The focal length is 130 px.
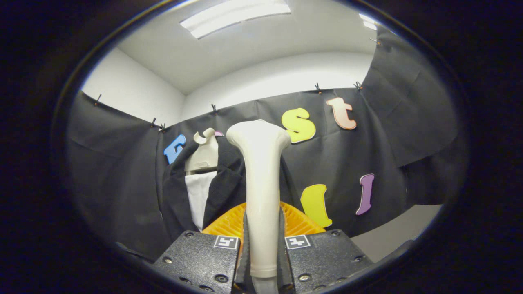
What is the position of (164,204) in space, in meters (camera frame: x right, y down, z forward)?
(-0.306, 0.197, 0.271)

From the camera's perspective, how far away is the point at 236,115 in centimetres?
88.6

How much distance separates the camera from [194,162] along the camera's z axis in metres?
0.338

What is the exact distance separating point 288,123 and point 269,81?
0.609 metres

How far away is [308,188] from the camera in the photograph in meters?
0.616

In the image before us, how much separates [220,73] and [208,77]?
0.182m

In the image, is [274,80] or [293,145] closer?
[293,145]

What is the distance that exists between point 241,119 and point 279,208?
82.4 cm

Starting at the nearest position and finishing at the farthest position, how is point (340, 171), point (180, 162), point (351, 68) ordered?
1. point (180, 162)
2. point (340, 171)
3. point (351, 68)

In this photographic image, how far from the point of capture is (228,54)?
1.169 meters

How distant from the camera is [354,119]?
0.692 metres

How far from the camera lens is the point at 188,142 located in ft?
2.882

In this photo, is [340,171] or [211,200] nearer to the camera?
[211,200]

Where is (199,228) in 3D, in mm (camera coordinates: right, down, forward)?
(-158, 222, 231)

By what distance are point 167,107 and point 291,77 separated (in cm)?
152.3

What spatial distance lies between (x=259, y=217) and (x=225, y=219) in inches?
1.16

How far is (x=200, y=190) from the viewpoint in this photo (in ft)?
0.944

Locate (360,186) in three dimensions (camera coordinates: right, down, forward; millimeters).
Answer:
(546, 256, 582)

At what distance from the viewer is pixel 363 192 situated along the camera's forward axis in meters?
0.568

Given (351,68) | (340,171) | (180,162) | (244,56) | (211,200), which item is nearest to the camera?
(211,200)

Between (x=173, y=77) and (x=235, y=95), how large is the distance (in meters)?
1.269

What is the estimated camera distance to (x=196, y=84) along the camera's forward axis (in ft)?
5.037

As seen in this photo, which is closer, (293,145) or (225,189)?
(225,189)
